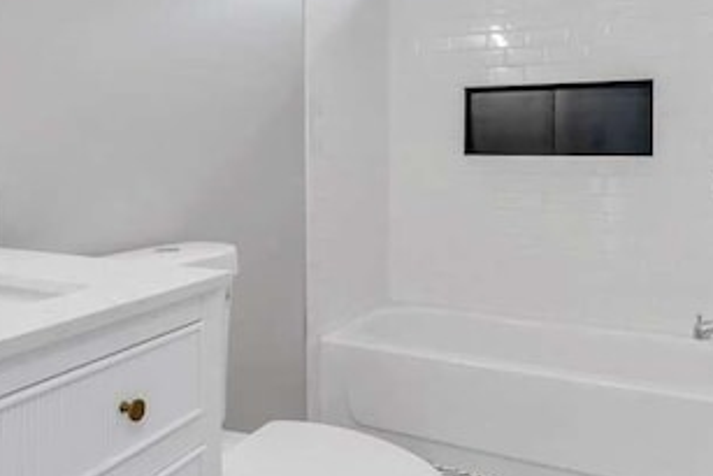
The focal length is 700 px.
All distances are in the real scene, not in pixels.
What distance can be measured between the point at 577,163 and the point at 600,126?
7.2 inches

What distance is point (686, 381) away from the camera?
2.85m

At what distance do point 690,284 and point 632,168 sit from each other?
49 centimetres

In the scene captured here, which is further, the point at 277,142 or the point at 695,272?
the point at 695,272

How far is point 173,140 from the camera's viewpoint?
179 centimetres

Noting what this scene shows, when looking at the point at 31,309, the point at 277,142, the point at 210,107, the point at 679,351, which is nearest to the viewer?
the point at 31,309

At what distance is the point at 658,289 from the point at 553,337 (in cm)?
44

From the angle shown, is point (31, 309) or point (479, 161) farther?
point (479, 161)

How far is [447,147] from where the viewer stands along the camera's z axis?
126 inches

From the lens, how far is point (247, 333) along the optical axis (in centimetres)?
219

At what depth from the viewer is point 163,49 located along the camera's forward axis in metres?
1.73

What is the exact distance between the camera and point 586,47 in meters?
2.95

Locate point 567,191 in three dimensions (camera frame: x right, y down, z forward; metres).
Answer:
(0.86, -0.21, 3.05)

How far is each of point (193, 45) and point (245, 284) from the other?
749 millimetres

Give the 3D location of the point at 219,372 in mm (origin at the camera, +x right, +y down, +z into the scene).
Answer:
(-210, 199, 1057)

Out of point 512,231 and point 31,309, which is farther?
point 512,231

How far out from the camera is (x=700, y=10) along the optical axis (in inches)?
110

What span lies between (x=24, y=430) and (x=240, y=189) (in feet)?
4.70

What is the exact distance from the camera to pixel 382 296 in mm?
3290

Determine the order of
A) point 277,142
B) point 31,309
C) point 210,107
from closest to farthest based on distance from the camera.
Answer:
point 31,309 < point 210,107 < point 277,142

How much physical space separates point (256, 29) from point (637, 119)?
5.21ft

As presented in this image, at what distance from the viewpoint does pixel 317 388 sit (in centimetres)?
266

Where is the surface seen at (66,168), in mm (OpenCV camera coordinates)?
(-636, -151, 1451)
